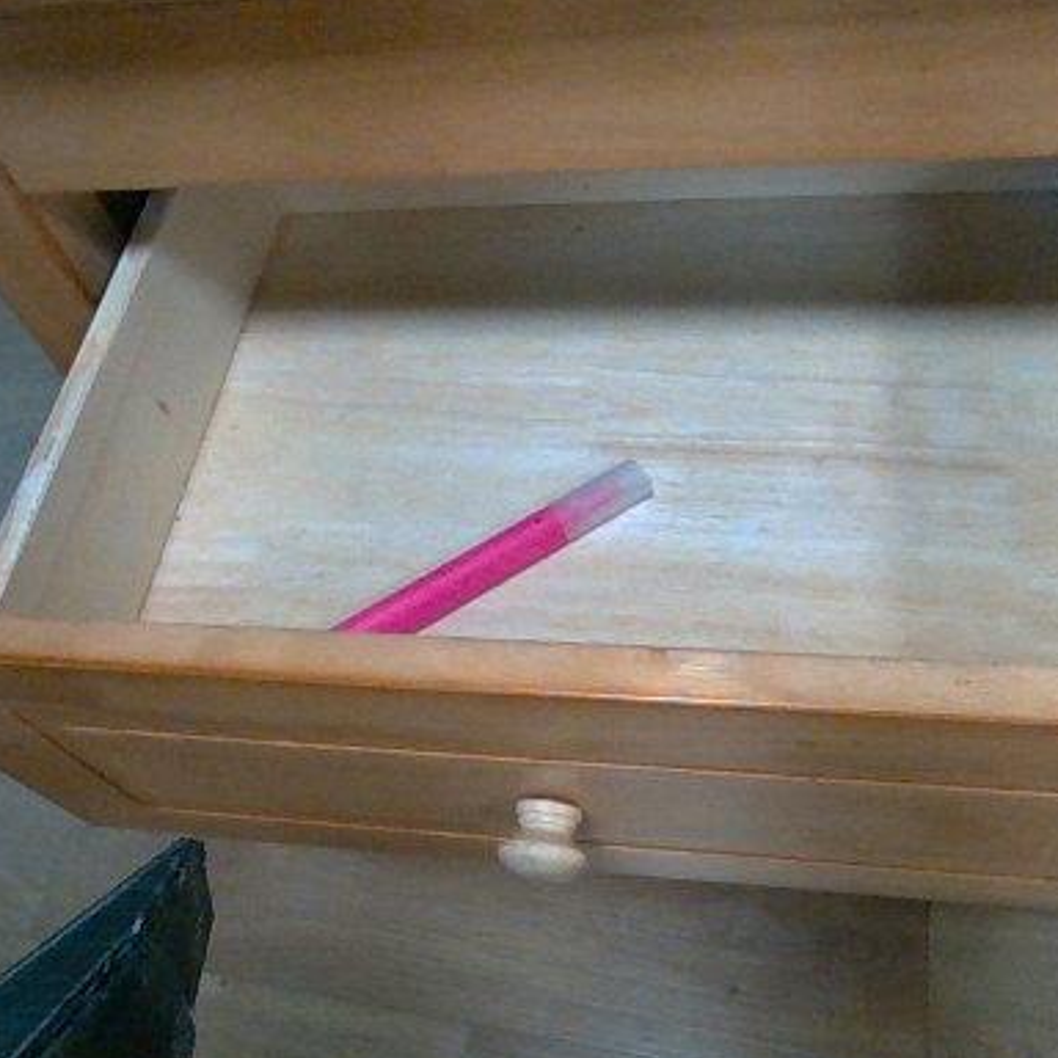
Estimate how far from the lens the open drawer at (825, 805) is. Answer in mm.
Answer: 277 mm.
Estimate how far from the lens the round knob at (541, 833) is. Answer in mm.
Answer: 296 mm.
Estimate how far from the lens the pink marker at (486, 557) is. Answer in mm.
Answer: 376 mm.
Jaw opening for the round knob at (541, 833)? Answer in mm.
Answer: 20 mm.
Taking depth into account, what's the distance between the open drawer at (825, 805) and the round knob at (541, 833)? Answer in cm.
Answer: 7.5 cm.
